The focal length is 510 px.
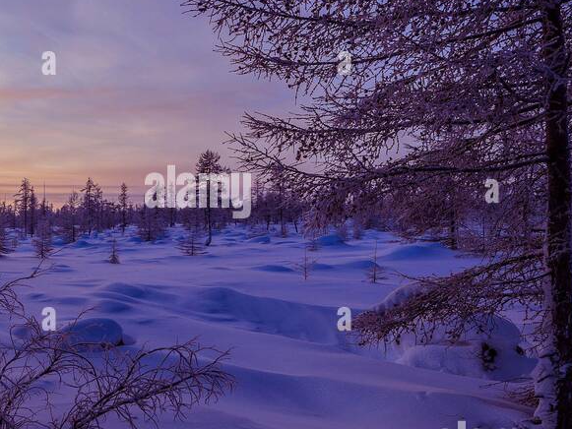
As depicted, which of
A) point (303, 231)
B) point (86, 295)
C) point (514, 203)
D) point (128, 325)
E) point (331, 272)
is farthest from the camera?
point (331, 272)

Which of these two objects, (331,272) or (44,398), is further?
(331,272)

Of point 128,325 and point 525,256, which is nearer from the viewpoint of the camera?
point 525,256

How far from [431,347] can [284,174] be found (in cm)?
669

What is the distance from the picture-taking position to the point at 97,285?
1689 centimetres

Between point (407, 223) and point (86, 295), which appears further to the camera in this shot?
point (86, 295)

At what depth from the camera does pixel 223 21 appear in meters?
5.54

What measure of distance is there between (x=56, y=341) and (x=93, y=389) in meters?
3.24

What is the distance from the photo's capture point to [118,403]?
337 centimetres

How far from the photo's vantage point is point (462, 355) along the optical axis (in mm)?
10156

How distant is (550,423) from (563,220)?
2.00 meters

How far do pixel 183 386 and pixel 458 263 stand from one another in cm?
2199

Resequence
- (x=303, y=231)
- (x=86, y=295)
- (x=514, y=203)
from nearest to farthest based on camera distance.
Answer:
(x=303, y=231)
(x=514, y=203)
(x=86, y=295)

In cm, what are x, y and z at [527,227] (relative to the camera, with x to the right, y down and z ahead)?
(250, 17, 607)

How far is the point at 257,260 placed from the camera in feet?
97.6

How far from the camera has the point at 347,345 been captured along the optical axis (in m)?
12.9

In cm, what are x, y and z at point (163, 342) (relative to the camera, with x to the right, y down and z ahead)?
(-258, 268, 1021)

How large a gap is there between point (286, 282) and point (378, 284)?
3525 mm

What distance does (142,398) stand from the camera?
3.48m

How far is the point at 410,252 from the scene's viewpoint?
98.3 ft

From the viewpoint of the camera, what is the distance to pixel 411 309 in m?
6.06

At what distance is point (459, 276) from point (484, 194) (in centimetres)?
98

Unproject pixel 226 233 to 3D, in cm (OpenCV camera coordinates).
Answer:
(-783, 253, 6304)
